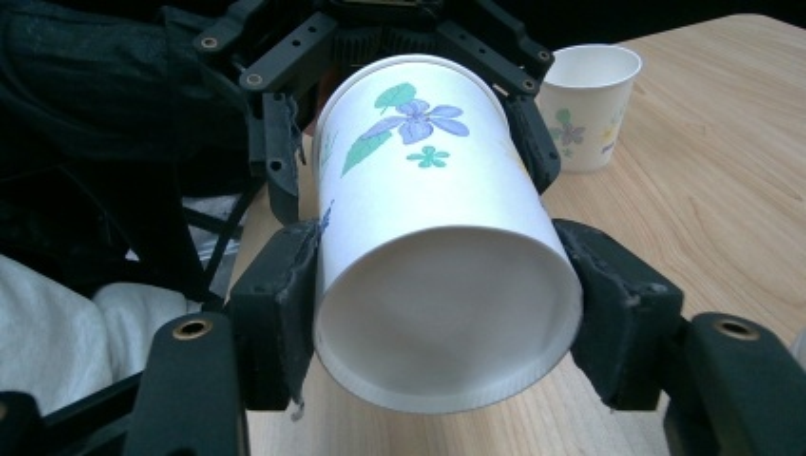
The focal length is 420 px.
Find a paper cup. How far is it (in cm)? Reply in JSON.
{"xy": [449, 293], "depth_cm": 7.6}
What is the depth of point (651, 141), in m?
0.353
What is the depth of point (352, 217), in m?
0.078
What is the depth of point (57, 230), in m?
0.340
